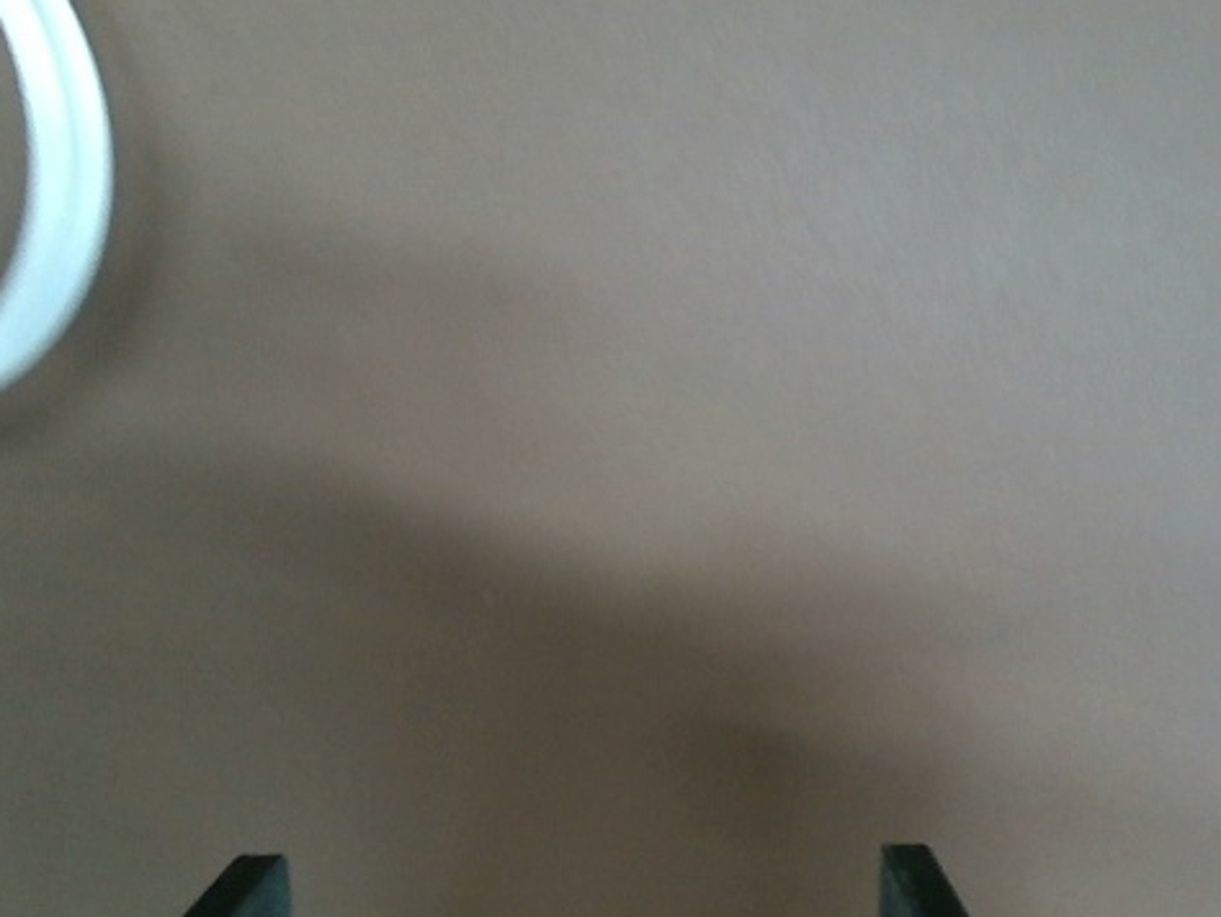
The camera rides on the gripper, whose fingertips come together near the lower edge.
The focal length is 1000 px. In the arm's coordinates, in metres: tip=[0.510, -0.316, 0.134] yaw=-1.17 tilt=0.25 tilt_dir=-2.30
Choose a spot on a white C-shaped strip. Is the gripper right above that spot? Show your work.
White C-shaped strip: pixel (29, 315)
Where the gripper would land: (565, 559)
Error right in the image ≈ -0.130 m
Error up in the image ≈ 0.079 m
Image right, in the arm's axes = (cos(yaw), sin(yaw)) = (cos(-1.17), sin(-1.17)) = (0.390, -0.921)
Image up, in the arm's axes = (-sin(yaw), cos(yaw)) = (0.921, 0.390)
Move = error right × image right + error up × image up = -0.130 × (0.390, -0.921) + 0.079 × (0.921, 0.390) = (0.022, 0.151) m
New position = tip + move = (0.510, -0.316) + (0.022, 0.151) = (0.532, -0.165) m
Length of the move = √(0.022² + 0.151²) = 0.153 m
Lined up (within 0.02 m)? 0.153 ≥ 0.02, so no
